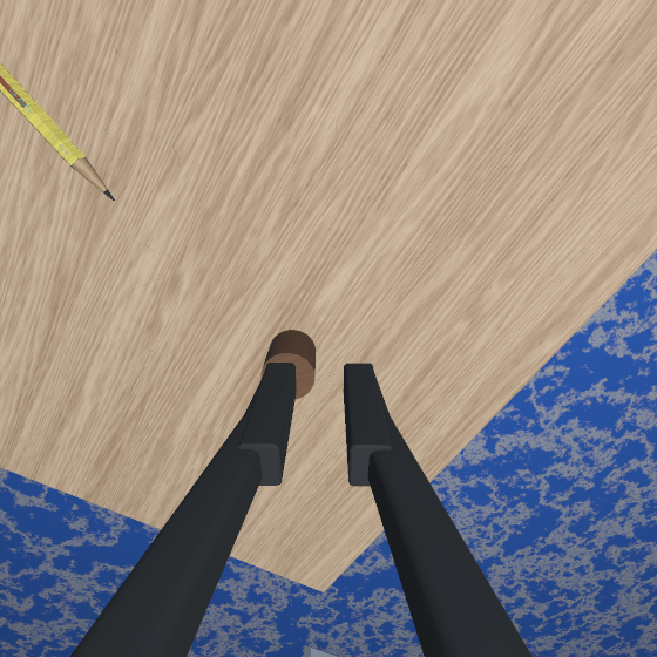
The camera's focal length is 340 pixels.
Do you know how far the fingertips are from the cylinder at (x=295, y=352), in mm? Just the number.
68
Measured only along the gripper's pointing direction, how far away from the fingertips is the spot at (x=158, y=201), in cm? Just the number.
9.6
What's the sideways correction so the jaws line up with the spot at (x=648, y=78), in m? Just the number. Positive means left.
-0.164
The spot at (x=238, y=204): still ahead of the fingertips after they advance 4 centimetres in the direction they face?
Yes.
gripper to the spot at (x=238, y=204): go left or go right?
left
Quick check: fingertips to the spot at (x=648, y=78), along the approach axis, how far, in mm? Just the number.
105
